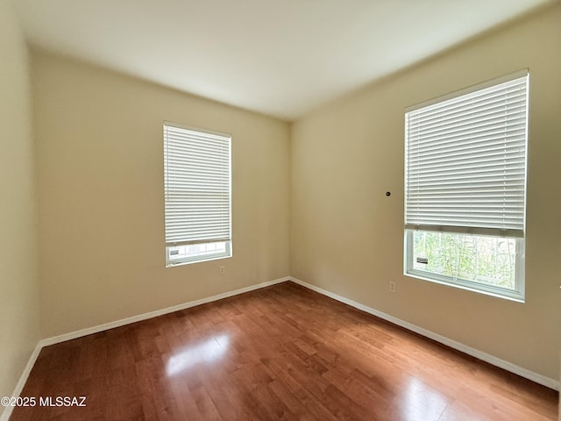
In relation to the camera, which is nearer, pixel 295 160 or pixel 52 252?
pixel 52 252

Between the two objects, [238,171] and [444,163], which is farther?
[238,171]

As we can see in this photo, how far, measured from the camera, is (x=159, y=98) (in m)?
2.69

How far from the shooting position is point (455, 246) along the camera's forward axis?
2174mm

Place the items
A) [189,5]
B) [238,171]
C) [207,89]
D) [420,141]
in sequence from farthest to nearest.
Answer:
[238,171] > [207,89] > [420,141] > [189,5]

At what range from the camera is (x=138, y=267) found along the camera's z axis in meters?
2.58

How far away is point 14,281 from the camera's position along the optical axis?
5.02 feet

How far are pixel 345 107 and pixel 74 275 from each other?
3.69 meters

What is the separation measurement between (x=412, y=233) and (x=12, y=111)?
142 inches

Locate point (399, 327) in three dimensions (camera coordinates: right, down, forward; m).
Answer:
(1.31, 1.29, 2.45)

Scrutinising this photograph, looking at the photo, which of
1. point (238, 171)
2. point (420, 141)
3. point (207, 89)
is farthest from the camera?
point (238, 171)

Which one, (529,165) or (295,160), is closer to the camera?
(529,165)

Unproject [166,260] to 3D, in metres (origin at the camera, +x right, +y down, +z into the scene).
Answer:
(-1.42, 0.62, 2.76)

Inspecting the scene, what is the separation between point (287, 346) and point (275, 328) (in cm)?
33

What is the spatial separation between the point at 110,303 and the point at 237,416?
1.89 metres

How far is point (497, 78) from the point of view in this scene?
1.83 m

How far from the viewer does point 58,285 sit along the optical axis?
216 cm

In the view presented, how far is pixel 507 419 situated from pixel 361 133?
108 inches

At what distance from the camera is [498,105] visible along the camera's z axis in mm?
1844

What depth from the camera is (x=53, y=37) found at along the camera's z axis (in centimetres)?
190

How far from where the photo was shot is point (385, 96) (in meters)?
2.60

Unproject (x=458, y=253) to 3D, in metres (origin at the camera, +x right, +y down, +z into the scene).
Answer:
(1.72, 0.41, 2.16)

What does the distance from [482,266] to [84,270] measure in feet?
12.6
